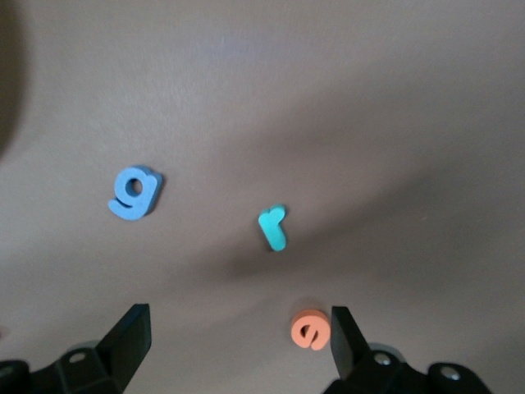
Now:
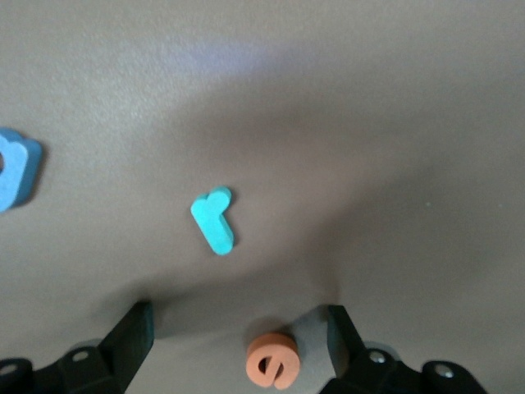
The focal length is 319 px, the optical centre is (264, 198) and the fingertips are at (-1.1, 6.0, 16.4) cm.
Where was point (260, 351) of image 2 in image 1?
[301, 320]
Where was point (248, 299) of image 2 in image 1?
[294, 282]
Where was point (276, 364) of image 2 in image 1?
[312, 331]
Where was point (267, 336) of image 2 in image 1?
[306, 310]
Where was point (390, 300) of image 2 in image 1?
[396, 287]
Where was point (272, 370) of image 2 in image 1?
[310, 335]
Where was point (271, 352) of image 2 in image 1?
[310, 322]
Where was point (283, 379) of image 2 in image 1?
[317, 342]
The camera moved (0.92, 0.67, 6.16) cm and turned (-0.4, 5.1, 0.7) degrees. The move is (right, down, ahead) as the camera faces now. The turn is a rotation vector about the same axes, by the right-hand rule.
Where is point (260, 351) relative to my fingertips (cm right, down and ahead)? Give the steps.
Same point in image 1: (301, 320)
Lens distortion: small
With the camera's turn undone = (301, 320) rotated by (0.4, -5.1, -0.7) degrees = (274, 316)
Parallax in y = 316 − 351 = -35 px
Pixels from centre = 316 − 198 = 118 px
Depth = (focal length × move down − pixels from centre × move ahead) / parallax = (319 × 0.67 − 118 × 6.16) / (-35) = (213.73 − 726.88) / (-35) = -513.15 / (-35) = 14.7 cm
Right of the camera = (x − centre x) × depth / focal length = (260 − 264) × 14.7 / 319 = -0.2 cm
Down from the camera = (y − centre y) × depth / focal length = (351 − 198) × 14.7 / 319 = 7.1 cm
From the fingertips = (right, down, depth) − fingertips = (-0.2, 7.1, 14.7) − (-1.1, 6.0, 16.4) = (0.9, 1.1, -1.7) cm
Between the fingers? yes
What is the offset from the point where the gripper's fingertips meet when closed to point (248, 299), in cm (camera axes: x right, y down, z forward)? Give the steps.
Same point in image 1: (294, 282)
Lens distortion: small
With the camera's turn undone = (294, 282) rotated by (0.4, -5.1, -0.7) degrees = (266, 279)
Parallax in y = 279 − 299 = -20 px
Pixels from centre = 279 − 198 = 81 px
Depth = (focal length × move down − pixels from centre × move ahead) / parallax = (319 × 0.67 − 81 × 6.16) / (-20) = (213.73 − 498.96) / (-20) = -285.23 / (-20) = 14.3 cm
Right of the camera = (x − centre x) × depth / focal length = (248 − 264) × 14.3 / 319 = -0.7 cm
Down from the camera = (y − centre y) × depth / focal length = (299 − 198) × 14.3 / 319 = 4.5 cm
From the fingertips = (right, down, depth) − fingertips = (-0.7, 4.5, 14.3) − (-1.1, 6.0, 16.4) = (0.4, -1.5, -2.1) cm
Between the fingers? maybe
